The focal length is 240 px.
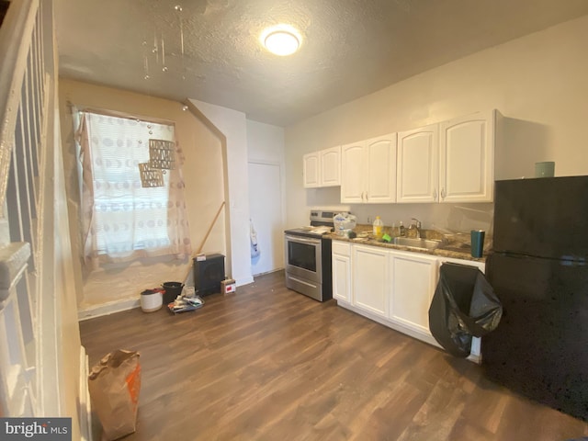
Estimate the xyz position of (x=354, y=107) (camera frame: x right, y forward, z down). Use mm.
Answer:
(837, 3400, -1578)

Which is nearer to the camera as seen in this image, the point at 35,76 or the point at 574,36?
the point at 35,76

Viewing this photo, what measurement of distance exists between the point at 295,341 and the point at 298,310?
24.7 inches

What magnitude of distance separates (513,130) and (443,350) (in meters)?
2.05

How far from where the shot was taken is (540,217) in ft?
5.09

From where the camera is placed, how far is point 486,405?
1591 mm

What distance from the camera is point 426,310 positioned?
7.16ft

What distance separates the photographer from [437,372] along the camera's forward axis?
6.20 ft

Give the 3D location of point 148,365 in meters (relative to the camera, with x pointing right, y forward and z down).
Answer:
(-1.20, 2.01, 1.19)

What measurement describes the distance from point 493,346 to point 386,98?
9.01ft

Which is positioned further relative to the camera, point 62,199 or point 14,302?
point 62,199

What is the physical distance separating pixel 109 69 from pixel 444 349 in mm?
4162

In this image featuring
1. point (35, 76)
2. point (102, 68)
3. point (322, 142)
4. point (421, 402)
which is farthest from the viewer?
point (322, 142)

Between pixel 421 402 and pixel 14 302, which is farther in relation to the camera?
pixel 421 402

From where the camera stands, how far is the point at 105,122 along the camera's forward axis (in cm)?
281

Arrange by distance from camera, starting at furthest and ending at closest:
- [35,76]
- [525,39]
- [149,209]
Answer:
[149,209] → [525,39] → [35,76]

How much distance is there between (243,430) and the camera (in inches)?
56.7

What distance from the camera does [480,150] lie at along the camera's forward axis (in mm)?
2045

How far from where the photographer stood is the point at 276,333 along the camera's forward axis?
96.6 inches

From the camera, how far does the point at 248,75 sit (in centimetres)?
262

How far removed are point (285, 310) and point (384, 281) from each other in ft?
3.97

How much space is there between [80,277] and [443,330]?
12.2 ft

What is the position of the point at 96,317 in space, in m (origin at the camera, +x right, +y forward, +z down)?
(-2.30, 2.84, 1.12)
